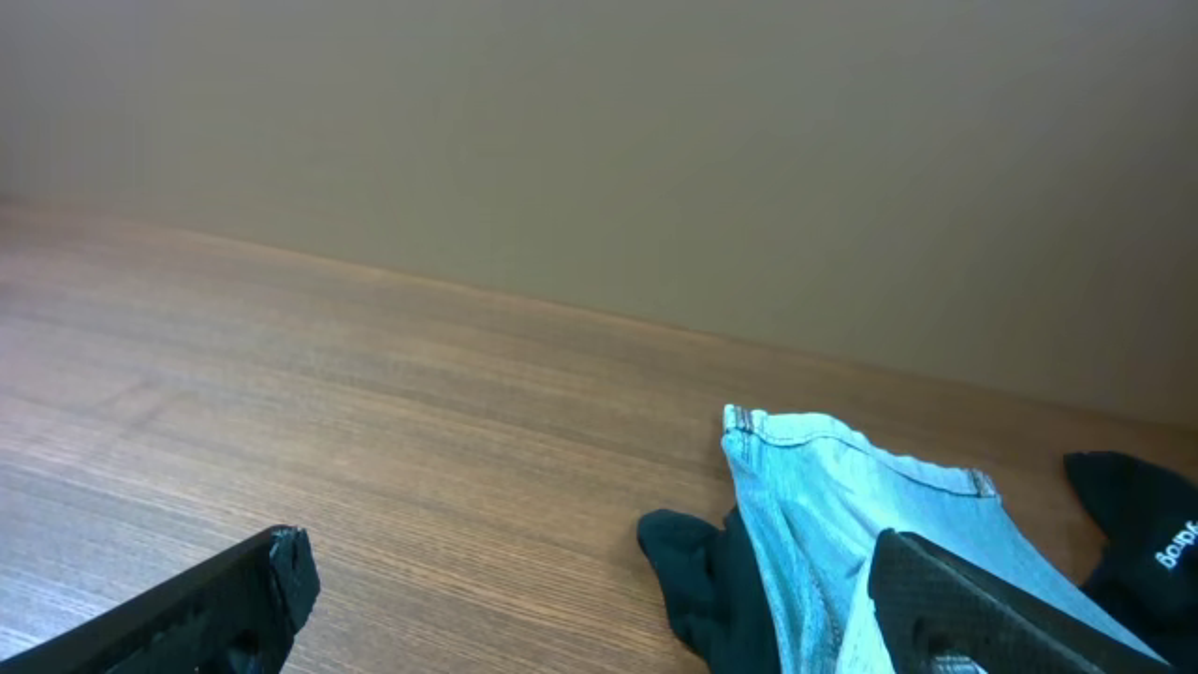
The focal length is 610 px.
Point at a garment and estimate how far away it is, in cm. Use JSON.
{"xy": [701, 555], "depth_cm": 31.7}
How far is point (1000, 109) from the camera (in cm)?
48.8
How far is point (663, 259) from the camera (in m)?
0.61
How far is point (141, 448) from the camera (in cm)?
37.7
